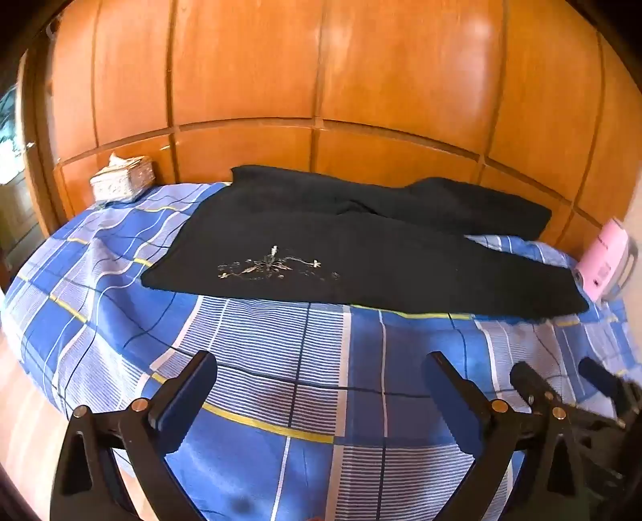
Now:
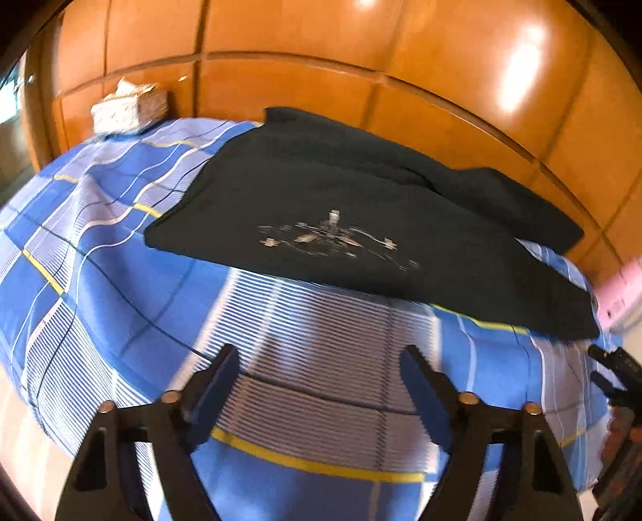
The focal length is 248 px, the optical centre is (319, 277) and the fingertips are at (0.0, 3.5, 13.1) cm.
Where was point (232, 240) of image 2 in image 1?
[200, 277]
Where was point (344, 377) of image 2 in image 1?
[268, 359]
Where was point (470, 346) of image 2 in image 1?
[383, 333]
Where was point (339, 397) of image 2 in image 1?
[263, 373]
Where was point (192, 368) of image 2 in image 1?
[170, 356]
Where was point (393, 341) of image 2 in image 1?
[307, 332]
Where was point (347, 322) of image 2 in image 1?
[273, 323]
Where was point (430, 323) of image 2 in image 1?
[341, 317]
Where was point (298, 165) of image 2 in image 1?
[252, 215]
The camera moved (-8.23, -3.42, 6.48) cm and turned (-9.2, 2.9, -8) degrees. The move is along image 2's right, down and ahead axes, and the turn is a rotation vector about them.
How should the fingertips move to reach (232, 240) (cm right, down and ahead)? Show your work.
Same point in image 1: (200, 277)
Lens distortion: too large to triangulate
Depth ≈ 20.8 cm
Right of the camera ≈ -7.7 cm
Down from the camera ≈ -3.3 cm
From the fingertips = (right, down, depth) - fingertips = (-7.7, -3.3, 20.8) - (0.0, 3.5, 13.1) = (-7.7, -6.8, 7.7) cm
Between the fingers? no
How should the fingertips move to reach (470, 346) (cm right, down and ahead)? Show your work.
Same point in image 1: (383, 333)
Lens distortion: too large to triangulate
Depth ≈ 18.2 cm
Right of the camera ≈ 13.2 cm
Down from the camera ≈ 6.0 cm
From the fingertips = (right, down, depth) - fingertips = (13.2, 6.0, 18.2) - (0.0, 3.5, 13.1) = (13.2, 2.5, 5.1) cm
Between the fingers? no
